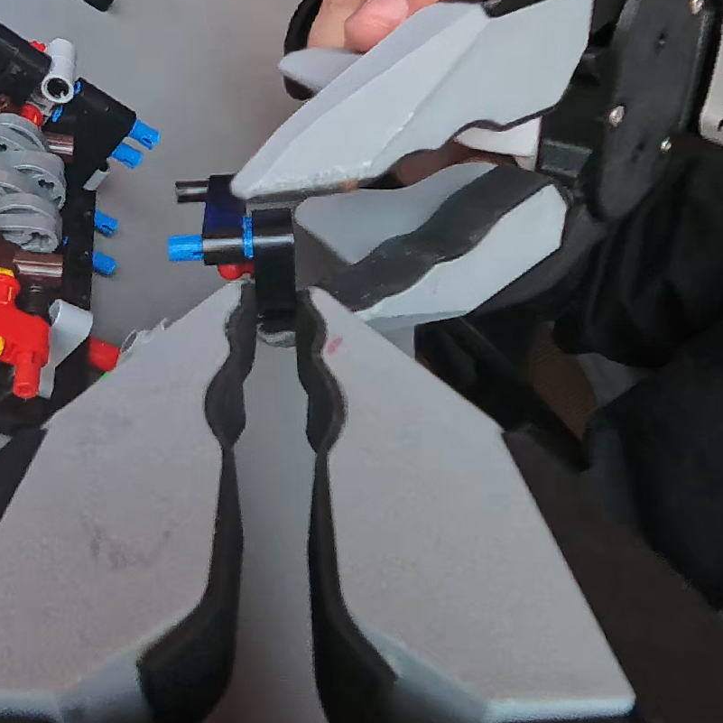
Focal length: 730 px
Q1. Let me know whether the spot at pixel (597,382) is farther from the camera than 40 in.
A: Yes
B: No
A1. B

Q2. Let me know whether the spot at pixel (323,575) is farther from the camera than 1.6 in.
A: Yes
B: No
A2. A

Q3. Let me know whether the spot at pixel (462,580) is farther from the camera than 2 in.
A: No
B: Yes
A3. B

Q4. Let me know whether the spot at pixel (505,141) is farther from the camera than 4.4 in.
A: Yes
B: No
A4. A

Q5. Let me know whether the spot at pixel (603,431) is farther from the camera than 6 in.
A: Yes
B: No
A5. A

